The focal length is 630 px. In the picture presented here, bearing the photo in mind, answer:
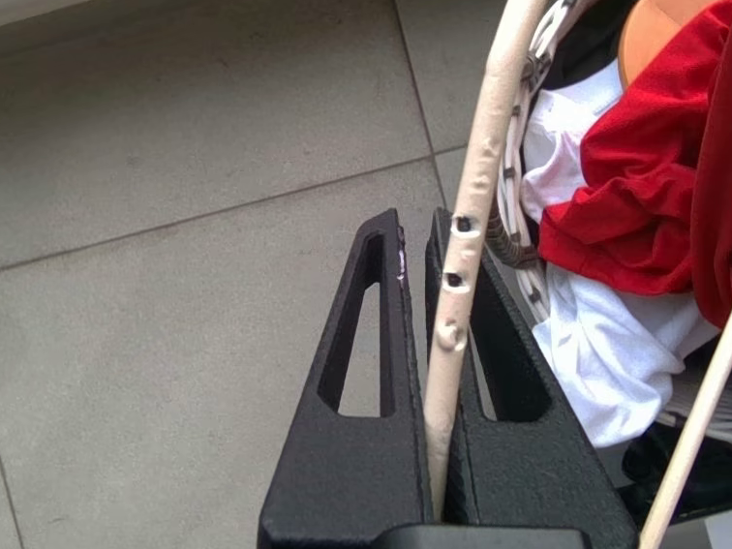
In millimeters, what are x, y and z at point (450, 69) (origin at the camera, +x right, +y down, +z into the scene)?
(98, -240, 728)

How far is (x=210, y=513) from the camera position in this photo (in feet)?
2.581

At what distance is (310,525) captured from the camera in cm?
7.0

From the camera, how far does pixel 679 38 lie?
345 millimetres

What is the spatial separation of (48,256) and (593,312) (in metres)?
0.650

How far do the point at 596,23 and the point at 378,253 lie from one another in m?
0.379

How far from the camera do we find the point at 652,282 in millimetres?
366

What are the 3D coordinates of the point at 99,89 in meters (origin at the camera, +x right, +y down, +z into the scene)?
(-0.322, -0.223, 0.744)

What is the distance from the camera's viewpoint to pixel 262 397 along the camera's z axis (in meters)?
0.769

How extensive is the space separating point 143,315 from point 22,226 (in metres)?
0.186

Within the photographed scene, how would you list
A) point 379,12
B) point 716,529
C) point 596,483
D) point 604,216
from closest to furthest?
point 596,483, point 604,216, point 716,529, point 379,12

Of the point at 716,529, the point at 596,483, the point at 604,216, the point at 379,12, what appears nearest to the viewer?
the point at 596,483

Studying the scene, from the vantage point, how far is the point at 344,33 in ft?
2.392

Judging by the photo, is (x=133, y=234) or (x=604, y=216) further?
(x=133, y=234)

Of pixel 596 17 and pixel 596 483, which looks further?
pixel 596 17

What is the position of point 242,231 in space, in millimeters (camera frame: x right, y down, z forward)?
(-149, -52, 752)

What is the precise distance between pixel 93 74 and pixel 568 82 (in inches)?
22.51

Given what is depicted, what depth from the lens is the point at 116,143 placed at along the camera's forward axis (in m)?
0.749

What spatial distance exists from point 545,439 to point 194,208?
71.8 cm

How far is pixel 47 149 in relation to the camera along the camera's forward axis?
2.473ft

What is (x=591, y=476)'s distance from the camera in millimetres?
75

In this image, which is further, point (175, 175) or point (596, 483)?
point (175, 175)

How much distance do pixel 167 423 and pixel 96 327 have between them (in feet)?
0.483
